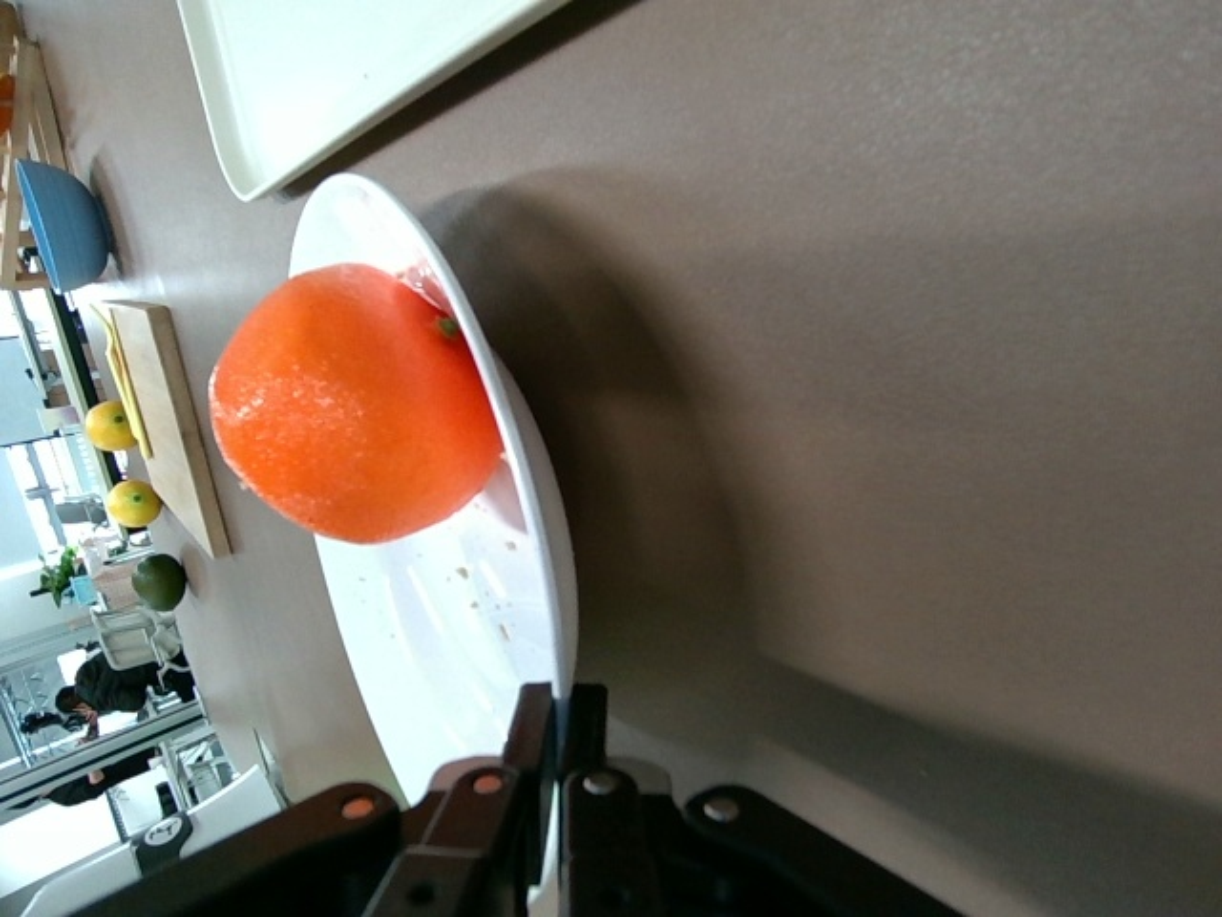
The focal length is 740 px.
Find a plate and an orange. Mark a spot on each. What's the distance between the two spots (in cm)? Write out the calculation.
Plate: pixel (455, 612), depth ≈ 25.9 cm
Orange: pixel (350, 409), depth ≈ 17.6 cm
Gap in the image plane ≈ 6.6 cm
Depth gap = 25.9 - 17.6 = 8.3 cm
Distance = √(gap in the image plane² + depth gap²) = √(6.6² + 8.3²) = 10.6 cm
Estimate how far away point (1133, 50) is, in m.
0.093
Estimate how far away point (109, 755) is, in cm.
128.4
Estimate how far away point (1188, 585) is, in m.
0.104
